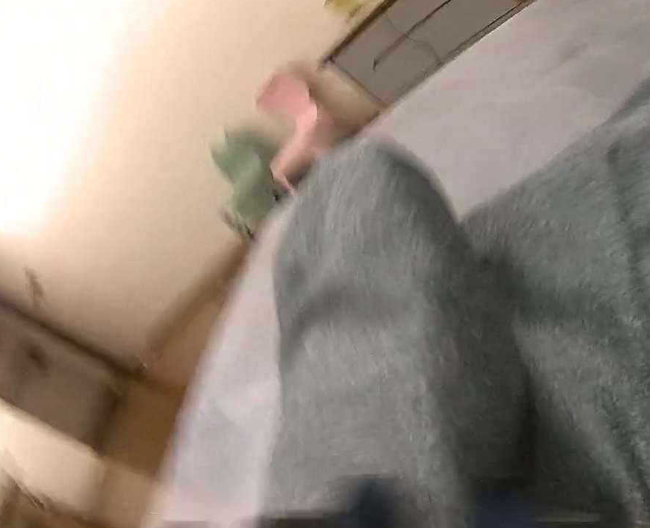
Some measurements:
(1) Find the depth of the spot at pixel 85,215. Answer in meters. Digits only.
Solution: 3.113
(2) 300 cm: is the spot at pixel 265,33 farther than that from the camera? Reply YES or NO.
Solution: NO
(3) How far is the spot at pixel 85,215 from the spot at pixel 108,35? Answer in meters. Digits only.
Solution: 1.263
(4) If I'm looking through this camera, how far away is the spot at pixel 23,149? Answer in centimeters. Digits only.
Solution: 278.1
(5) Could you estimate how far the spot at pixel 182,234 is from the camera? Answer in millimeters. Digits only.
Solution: 3069
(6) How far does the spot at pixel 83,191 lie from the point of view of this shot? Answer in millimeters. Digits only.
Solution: 2959
